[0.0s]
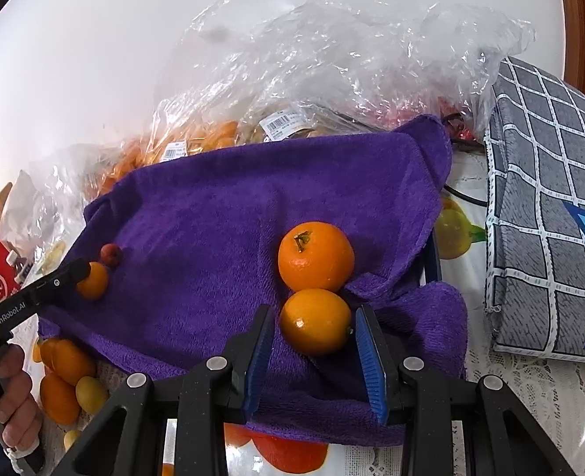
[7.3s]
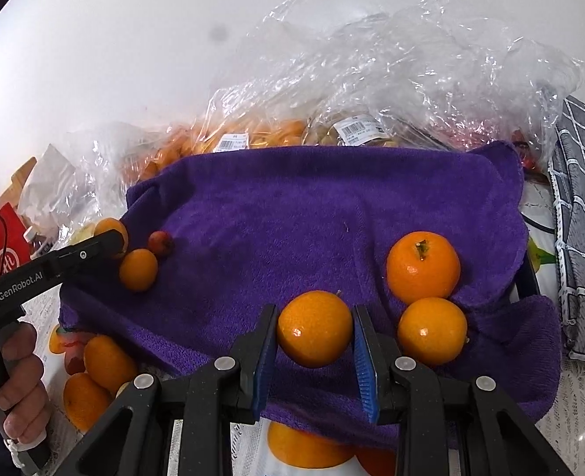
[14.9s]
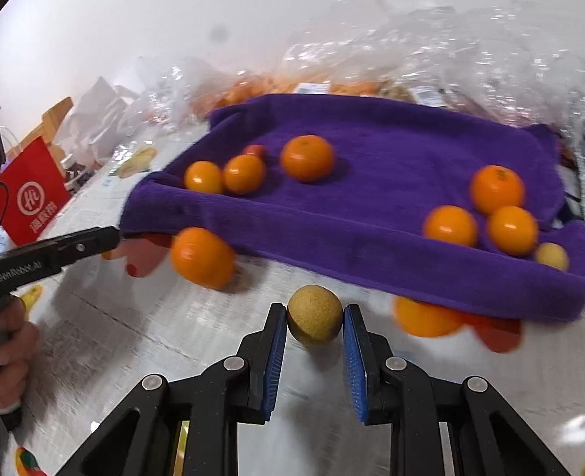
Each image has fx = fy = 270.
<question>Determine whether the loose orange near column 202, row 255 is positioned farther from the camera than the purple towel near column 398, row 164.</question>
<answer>nope</answer>
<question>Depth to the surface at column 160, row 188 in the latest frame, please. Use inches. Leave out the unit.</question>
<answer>7.4</answer>
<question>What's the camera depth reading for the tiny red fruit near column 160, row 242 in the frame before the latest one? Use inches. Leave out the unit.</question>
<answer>8.5</answer>
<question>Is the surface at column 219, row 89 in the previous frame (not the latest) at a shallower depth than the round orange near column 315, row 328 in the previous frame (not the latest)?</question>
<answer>nope</answer>
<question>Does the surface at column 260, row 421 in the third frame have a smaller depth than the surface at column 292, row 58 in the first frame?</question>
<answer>yep</answer>
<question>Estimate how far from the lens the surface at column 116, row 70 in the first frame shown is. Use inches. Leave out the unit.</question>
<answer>13.6</answer>
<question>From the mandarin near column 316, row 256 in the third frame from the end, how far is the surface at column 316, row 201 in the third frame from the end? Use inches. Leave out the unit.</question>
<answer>3.5</answer>
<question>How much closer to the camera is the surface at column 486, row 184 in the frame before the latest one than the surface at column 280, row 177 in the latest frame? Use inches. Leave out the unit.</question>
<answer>2.3</answer>
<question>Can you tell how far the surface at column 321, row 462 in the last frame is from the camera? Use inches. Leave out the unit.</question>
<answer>3.5</answer>
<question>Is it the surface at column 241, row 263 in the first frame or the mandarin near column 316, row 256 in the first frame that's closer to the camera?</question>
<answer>mandarin near column 316, row 256 in the first frame</answer>
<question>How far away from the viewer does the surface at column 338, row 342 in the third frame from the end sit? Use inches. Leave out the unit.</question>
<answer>4.5</answer>
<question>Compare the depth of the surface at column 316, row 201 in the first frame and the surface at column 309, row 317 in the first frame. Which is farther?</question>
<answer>surface at column 316, row 201 in the first frame</answer>
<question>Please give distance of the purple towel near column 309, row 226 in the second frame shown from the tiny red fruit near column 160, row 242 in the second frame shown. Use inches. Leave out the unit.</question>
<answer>5.1</answer>
